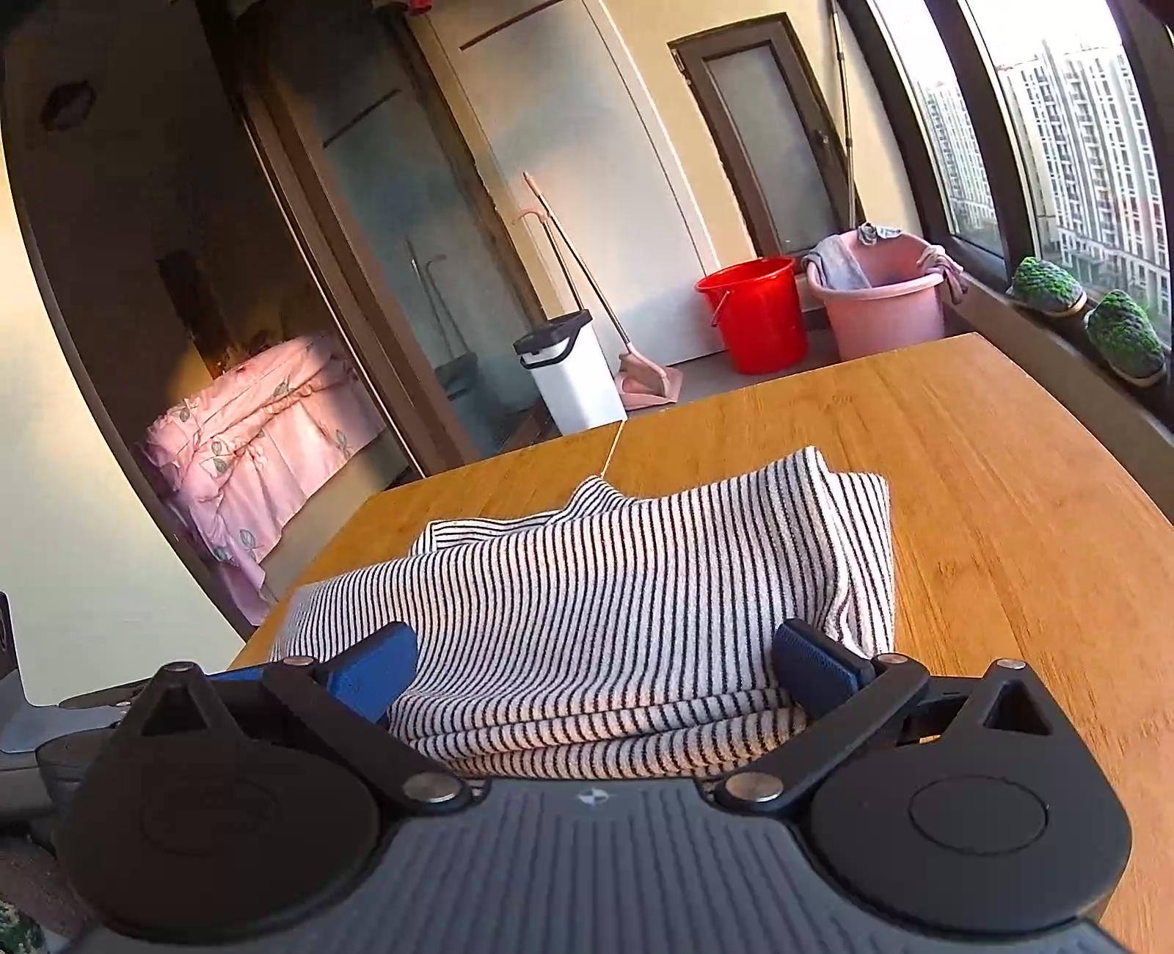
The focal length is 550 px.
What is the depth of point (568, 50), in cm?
140.6
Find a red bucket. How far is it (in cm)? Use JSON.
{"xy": [752, 296], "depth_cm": 149.8}
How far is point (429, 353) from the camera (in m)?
1.830
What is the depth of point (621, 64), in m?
1.417
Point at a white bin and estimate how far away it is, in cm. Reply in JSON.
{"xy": [564, 359], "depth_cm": 152.5}
